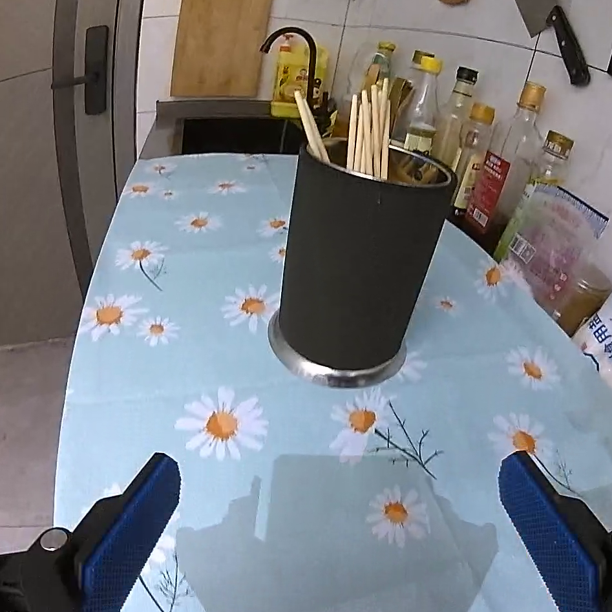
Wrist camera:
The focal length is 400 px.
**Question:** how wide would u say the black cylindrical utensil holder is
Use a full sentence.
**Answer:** The black cylindrical utensil holder has a width of 9.8 cm.

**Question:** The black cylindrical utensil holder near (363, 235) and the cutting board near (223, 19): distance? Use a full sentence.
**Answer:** The actual distance between the black cylindrical utensil holder near (363, 235) and the cutting board near (223, 19) is close to 105.6 cm.

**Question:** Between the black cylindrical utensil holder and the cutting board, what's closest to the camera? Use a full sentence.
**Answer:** In this photo, of the black cylindrical utensil holder and the cutting board, the one closer to the camera is the black cylindrical utensil holder.

